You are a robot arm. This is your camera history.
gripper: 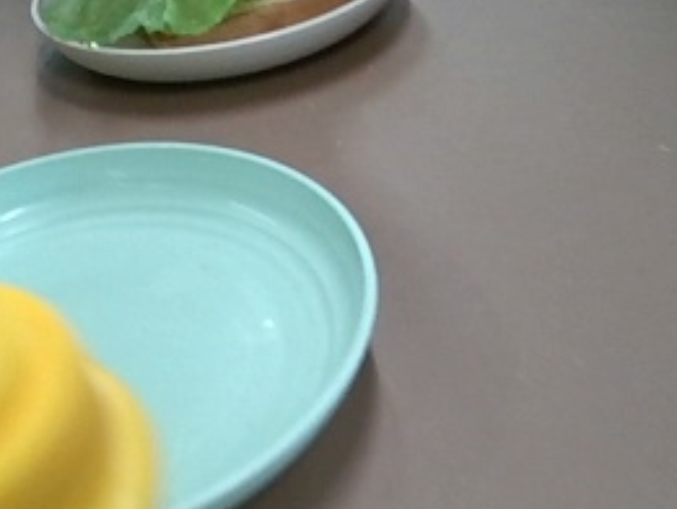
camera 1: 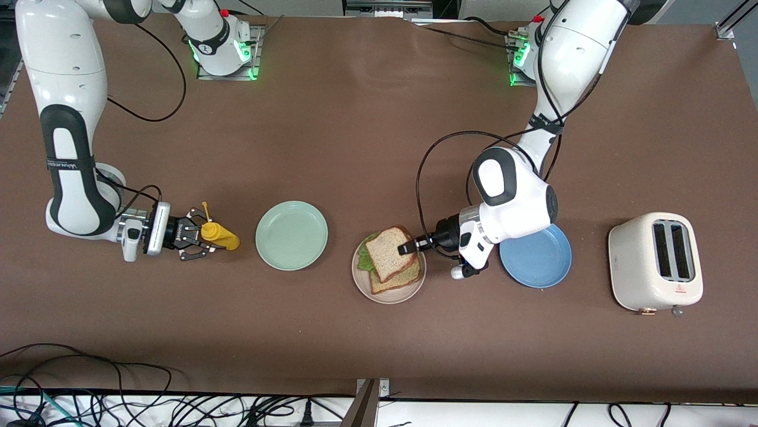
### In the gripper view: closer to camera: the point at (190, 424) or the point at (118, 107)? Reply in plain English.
The point at (190, 424), it seems.

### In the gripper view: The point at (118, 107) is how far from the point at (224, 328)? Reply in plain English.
approx 19.0 cm

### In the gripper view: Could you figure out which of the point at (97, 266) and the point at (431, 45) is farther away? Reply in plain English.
It's the point at (431, 45).

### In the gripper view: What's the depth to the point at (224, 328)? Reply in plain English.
Looks like 31.8 cm.

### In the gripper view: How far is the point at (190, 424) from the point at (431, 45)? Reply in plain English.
It comes to 26.8 cm.

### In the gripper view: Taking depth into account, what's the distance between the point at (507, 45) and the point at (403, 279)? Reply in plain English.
The distance is about 18.0 cm.

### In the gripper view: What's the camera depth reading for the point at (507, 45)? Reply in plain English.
Close to 48.0 cm.

